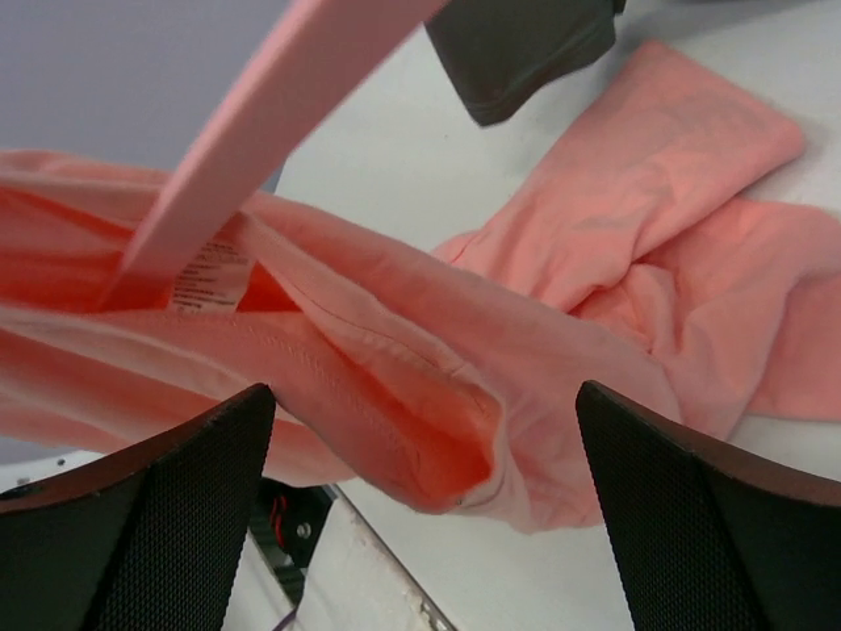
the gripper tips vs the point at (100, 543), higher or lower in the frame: higher
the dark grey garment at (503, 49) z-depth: 11.0in
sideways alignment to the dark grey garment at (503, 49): right: 1.6in
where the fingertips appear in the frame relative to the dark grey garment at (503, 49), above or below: below
